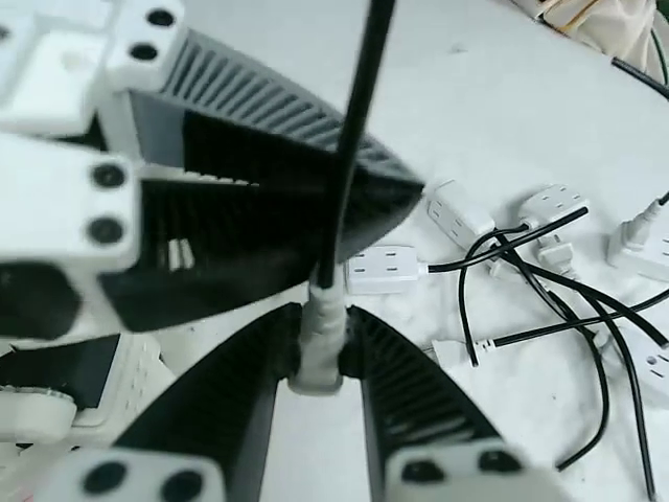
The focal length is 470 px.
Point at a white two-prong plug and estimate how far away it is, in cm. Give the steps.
Pixel: (319, 346)
Opposite edges: (301, 324), (347, 333)
Size in pixels = √((347 - 301)² + (333 - 324)²) = 47 px
True size ≈ 1.2 cm
Distance from the camera = focal length · true size / size in pixels = 470 · 1.2 / 47 = 12.0 cm
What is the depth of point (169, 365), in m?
0.305
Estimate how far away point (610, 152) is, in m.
0.407
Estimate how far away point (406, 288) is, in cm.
33.1
